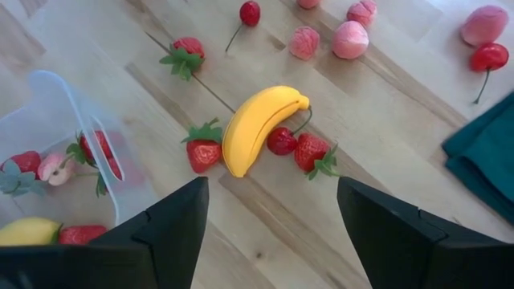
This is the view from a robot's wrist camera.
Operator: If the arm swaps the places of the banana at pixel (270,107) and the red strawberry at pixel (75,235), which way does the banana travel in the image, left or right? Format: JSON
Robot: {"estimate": "left"}
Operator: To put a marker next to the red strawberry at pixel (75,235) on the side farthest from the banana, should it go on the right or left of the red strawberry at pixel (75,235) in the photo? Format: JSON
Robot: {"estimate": "left"}
